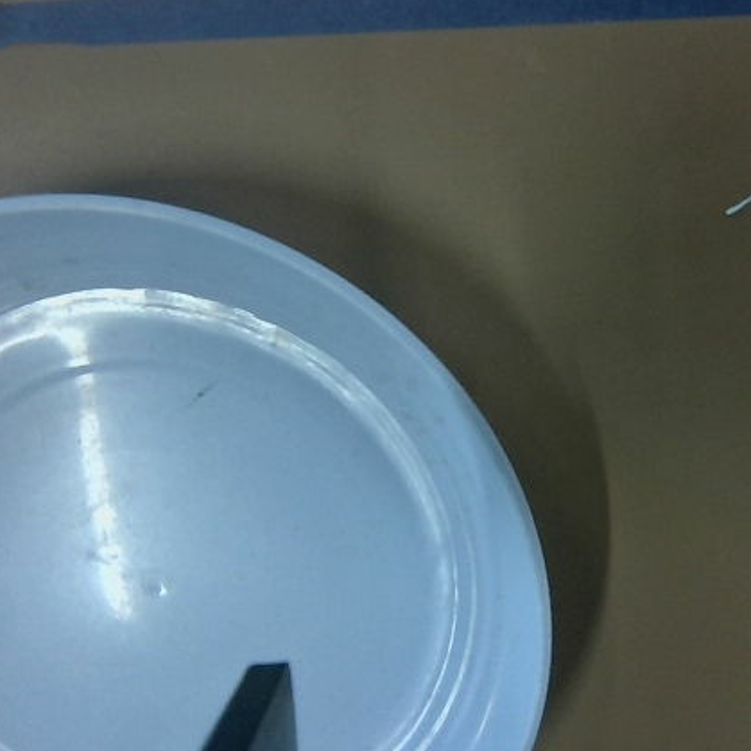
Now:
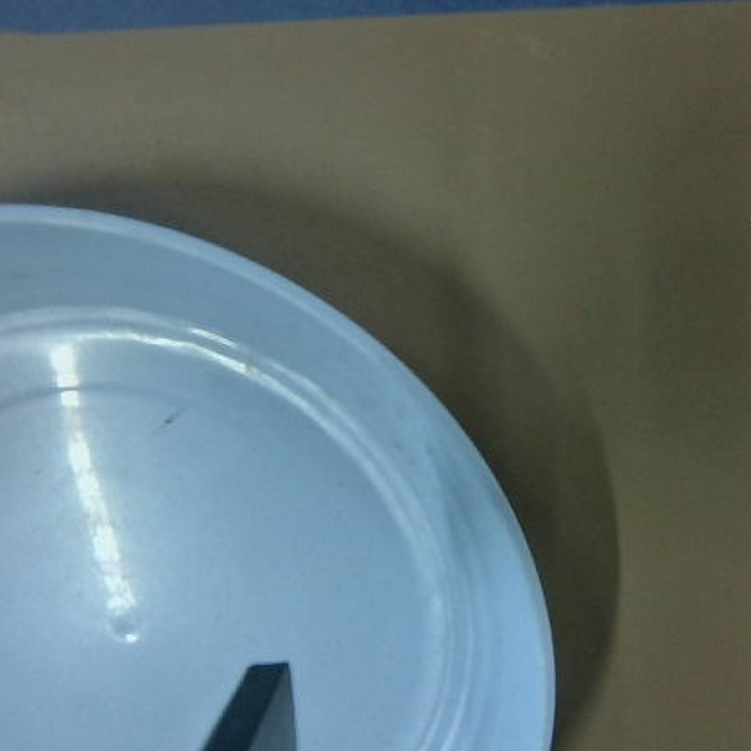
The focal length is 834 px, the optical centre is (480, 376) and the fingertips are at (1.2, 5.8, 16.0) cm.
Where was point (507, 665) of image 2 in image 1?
[507, 620]
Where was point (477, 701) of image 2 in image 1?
[480, 654]
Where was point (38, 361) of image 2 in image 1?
[84, 338]
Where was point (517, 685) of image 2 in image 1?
[516, 637]
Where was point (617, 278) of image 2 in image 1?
[607, 264]
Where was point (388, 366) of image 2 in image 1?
[403, 340]
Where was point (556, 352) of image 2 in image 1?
[553, 331]
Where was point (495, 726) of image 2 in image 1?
[496, 677]
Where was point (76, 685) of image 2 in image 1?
[110, 642]
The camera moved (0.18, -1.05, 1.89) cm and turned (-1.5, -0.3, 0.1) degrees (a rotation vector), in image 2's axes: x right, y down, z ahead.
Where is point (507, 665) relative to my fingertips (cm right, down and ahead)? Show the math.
Same point in image 1: (507, 620)
Lens distortion: small
Corrected for the turn = (507, 620) rotated by (1.5, 0.3, -0.1) degrees = (512, 596)
Parallax in y = 596 − 665 = -69 px
Pixels from centre = 596 − 376 = 220 px
Depth = (focal length × move down − pixels from centre × move ahead) ÷ parallax = (834 × (-1.05) − 220 × 1.89) ÷ (-69) = (-875.7 − 415.8) ÷ (-69) = -1291.5 ÷ (-69) = 18.7 cm
Right of the camera = (x − centre x) × depth ÷ focal length = (507 − 480) × 18.7 ÷ 834 = 0.6 cm
Down from the camera = (y − centre y) × depth ÷ focal length = (665 − 376) × 18.7 ÷ 834 = 6.5 cm
From the fingertips = (right, down, depth) − fingertips = (0.6, 6.5, 18.7) − (1.2, 5.8, 16.0) = (-0.6, 0.7, 2.7) cm
Between the fingers? no
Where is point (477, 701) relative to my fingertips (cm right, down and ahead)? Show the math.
Same point in image 1: (480, 654)
Lens distortion: small
Corrected for the turn = (480, 654) rotated by (1.5, 0.3, -0.1) degrees = (485, 630)
Parallax in y = 630 − 701 = -71 px
Pixels from centre = 630 − 376 = 254 px
Depth = (focal length × move down − pixels from centre × move ahead) ÷ parallax = (834 × (-1.05) − 254 × 1.89) ÷ (-71) = (-875.7 − 480.06) ÷ (-71) = -1355.76 ÷ (-71) = 19.1 cm
Right of the camera = (x − centre x) × depth ÷ focal length = (477 − 480) × 19.1 ÷ 834 = -0.1 cm
Down from the camera = (y − centre y) × depth ÷ focal length = (701 − 376) × 19.1 ÷ 834 = 7.4 cm
From the fingertips = (right, down, depth) − fingertips = (-0.1, 7.4, 19.1) − (1.2, 5.8, 16.0) = (-1.3, 1.6, 3.1) cm
Between the fingers? no
